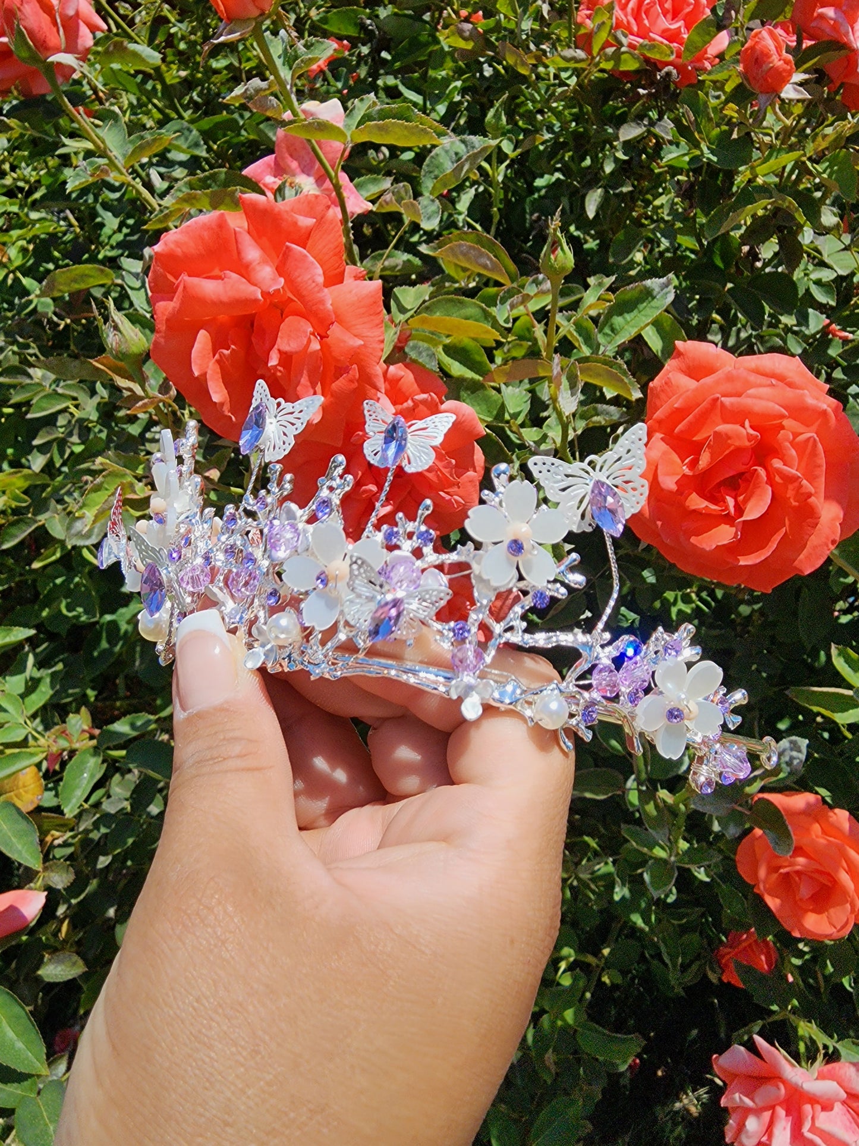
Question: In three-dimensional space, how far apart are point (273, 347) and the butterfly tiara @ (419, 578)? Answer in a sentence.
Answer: That's roughly 5.2 cm.

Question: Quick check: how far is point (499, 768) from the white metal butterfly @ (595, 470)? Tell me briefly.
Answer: Straight line: 5.9 cm.

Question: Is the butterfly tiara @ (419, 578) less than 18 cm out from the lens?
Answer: Nope

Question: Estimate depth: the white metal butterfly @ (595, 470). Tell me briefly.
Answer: Looks like 26.1 cm.

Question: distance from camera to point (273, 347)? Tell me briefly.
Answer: Somewhere near 25.4 cm.

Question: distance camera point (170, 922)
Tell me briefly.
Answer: 23.1 cm or so.

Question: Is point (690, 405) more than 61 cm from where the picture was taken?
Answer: Nope

